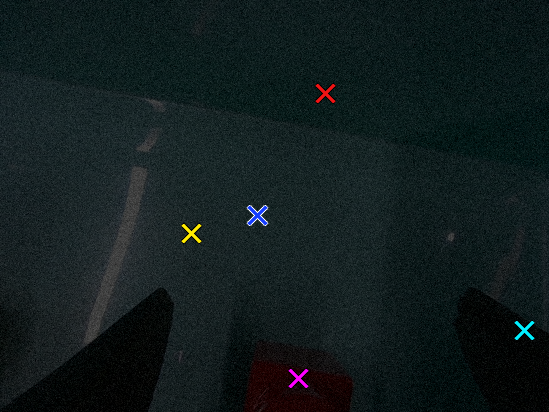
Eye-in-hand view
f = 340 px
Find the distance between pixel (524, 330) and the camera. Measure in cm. 7.9 cm.
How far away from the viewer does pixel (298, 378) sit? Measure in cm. 10.0 cm.
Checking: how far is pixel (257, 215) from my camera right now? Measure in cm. 14.6 cm.
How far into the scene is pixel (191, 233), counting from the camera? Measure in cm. 14.4 cm.
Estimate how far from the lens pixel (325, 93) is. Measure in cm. 12.7 cm.
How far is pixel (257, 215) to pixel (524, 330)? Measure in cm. 9.7 cm.
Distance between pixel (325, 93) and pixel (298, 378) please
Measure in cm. 9.7 cm.
